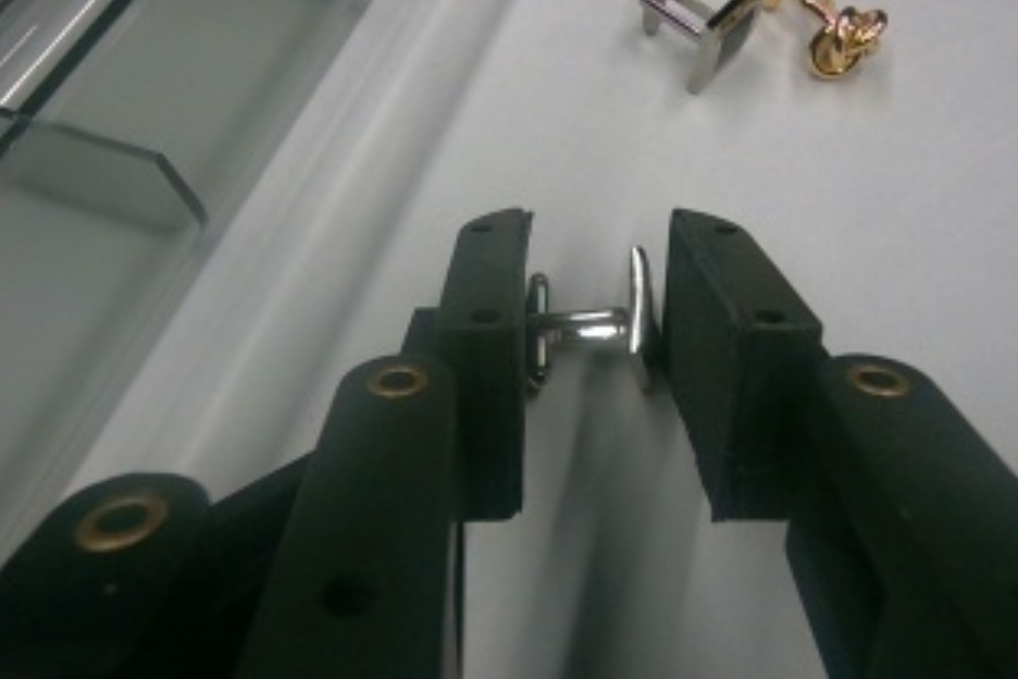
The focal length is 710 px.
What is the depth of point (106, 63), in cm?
13.3
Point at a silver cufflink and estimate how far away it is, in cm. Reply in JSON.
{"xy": [716, 27], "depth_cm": 12.1}
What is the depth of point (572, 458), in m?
0.102
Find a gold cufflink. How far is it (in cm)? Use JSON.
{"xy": [846, 37], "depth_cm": 12.5}
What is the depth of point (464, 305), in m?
0.079
